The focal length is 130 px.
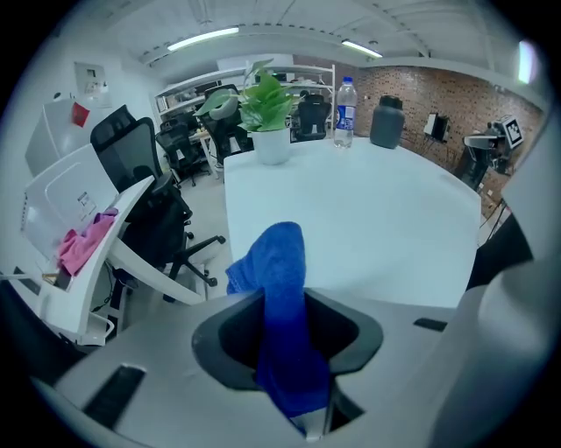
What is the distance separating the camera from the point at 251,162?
1.177 feet

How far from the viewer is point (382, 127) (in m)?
0.40

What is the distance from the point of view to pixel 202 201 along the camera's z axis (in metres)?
1.67

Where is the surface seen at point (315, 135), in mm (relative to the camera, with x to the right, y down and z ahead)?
(338, -874, 1193)

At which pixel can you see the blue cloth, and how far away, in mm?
(280,281), 89 mm

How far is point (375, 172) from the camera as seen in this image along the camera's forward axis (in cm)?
27.9

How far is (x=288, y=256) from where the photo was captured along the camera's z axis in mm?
100

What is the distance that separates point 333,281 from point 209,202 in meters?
1.84

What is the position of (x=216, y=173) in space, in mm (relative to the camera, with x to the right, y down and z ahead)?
(-1119, -799, 2057)

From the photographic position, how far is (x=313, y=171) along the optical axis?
0.29 meters

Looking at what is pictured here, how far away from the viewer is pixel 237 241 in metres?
0.16

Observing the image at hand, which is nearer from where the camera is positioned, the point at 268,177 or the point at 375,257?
the point at 375,257

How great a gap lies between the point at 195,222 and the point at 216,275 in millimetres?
773

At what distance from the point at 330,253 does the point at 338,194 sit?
0.12 metres

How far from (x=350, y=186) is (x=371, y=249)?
0.14 m

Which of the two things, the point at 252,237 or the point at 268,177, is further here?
the point at 268,177

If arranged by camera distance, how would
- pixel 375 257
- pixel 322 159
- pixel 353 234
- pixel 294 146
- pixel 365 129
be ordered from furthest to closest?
1. pixel 365 129
2. pixel 294 146
3. pixel 322 159
4. pixel 353 234
5. pixel 375 257

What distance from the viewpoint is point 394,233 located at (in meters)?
0.15
